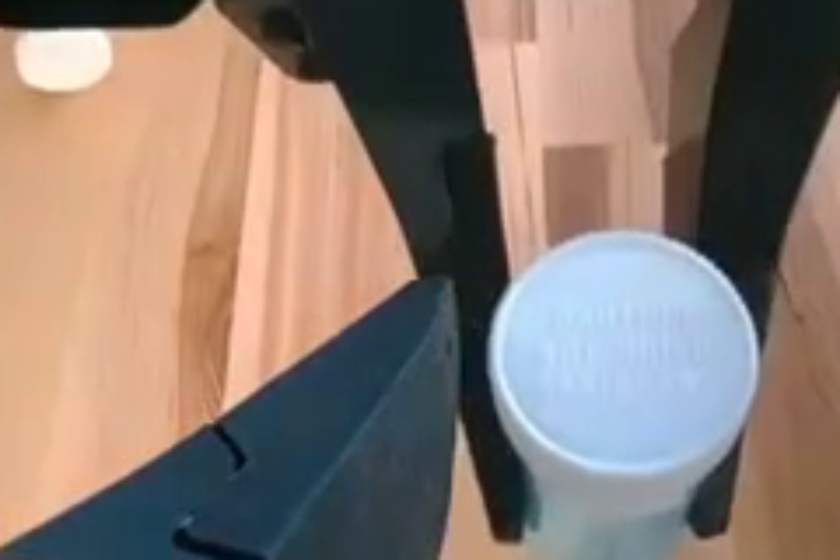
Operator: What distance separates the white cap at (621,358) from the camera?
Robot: 10.7 cm
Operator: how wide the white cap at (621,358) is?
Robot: 2.5 cm
